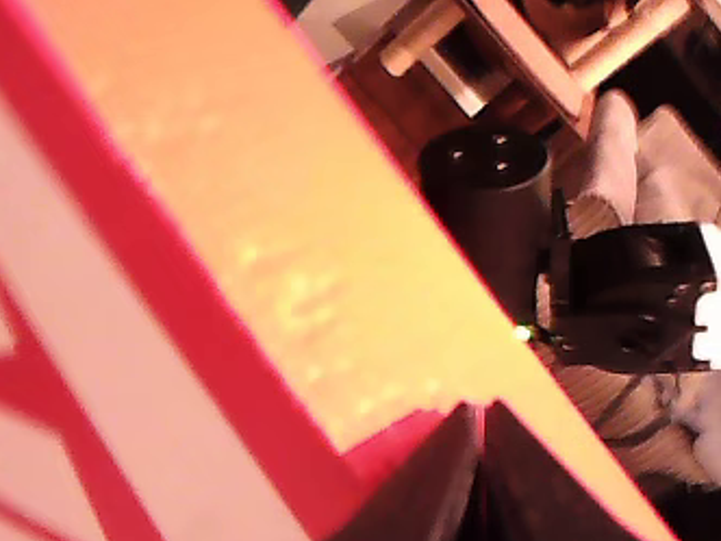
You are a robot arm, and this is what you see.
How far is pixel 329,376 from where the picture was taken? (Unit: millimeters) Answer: 124 millimeters
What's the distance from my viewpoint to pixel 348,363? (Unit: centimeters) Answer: 12.6 centimeters
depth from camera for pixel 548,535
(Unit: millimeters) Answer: 94 millimeters
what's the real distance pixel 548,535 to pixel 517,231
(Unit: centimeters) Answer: 35.1 centimeters
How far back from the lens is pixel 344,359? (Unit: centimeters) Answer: 12.6 centimeters
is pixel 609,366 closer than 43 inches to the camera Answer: Yep
